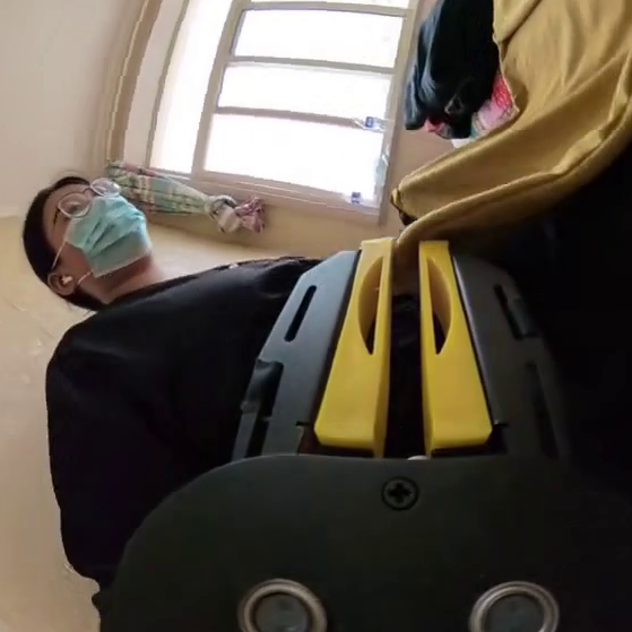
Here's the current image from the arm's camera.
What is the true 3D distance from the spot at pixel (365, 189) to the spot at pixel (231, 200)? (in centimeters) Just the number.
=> 93
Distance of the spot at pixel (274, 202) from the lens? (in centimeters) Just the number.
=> 210
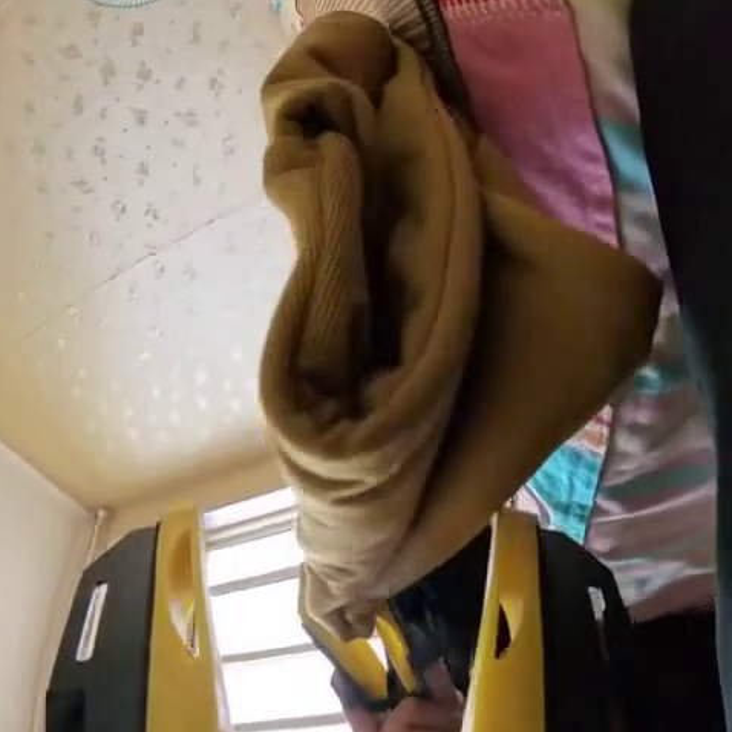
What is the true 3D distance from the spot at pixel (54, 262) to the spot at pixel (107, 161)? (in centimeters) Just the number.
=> 57
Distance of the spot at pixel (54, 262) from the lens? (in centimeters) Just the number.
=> 177
